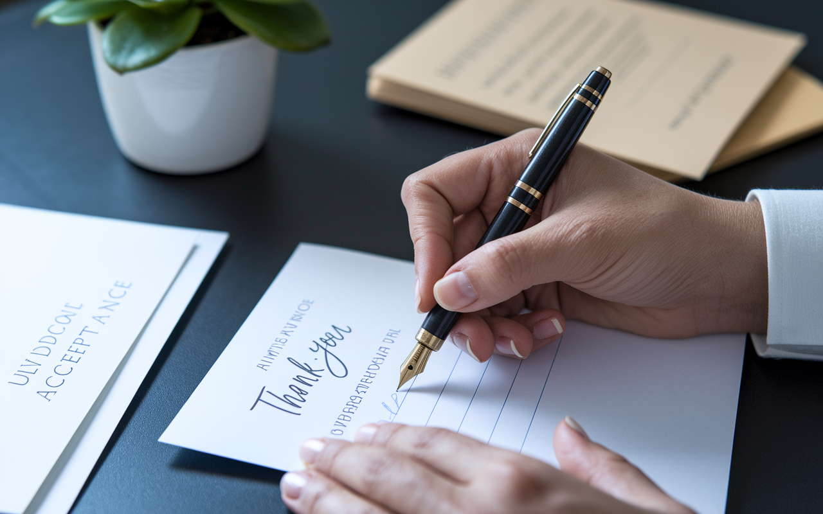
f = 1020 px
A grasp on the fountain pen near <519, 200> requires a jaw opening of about 11 millimeters.
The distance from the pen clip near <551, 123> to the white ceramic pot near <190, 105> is 153 millimeters.
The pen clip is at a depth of 377 millimeters.
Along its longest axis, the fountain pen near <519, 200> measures 139 millimeters.
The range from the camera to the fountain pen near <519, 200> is 371 millimeters.
